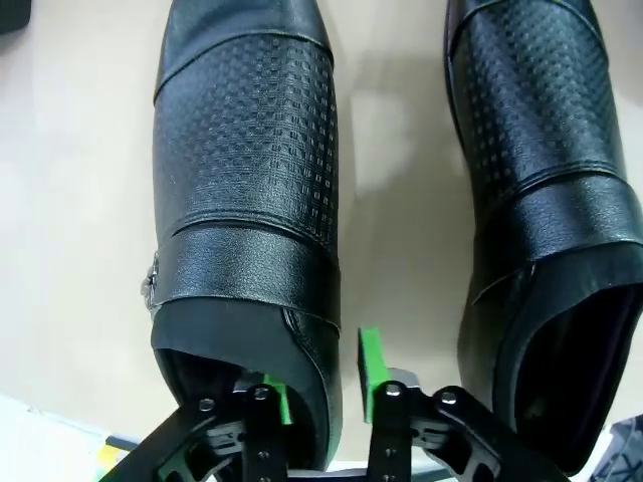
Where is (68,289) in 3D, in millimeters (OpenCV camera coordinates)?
(-186, 30, 221)

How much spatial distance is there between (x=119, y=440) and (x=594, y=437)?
0.646 metres

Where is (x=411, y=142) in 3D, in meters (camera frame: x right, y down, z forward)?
(0.042, -0.051, 0.166)

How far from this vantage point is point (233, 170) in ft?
0.382

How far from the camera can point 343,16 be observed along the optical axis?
148mm

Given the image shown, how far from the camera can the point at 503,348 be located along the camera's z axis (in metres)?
0.108

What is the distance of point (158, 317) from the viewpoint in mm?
98

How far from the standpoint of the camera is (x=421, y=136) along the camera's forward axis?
165 millimetres

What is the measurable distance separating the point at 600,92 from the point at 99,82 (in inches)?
9.69

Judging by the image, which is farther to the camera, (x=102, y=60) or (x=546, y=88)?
(x=102, y=60)

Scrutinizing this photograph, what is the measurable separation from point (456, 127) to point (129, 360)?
263mm

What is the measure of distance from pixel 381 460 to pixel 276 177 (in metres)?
0.089

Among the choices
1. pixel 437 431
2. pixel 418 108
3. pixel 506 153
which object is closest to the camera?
pixel 437 431

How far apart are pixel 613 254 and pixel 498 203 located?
0.148 ft

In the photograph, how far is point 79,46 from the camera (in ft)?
0.525

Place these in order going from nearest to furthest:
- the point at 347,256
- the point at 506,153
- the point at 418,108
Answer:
the point at 506,153
the point at 418,108
the point at 347,256

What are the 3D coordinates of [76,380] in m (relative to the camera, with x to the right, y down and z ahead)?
(-0.218, 0.116, 0.256)

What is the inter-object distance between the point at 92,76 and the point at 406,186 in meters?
0.189

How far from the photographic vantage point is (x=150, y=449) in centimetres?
7.7

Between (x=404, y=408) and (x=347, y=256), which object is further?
(x=347, y=256)

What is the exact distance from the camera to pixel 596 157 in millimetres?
92

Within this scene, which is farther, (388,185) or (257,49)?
(388,185)

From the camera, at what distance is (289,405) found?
103 millimetres
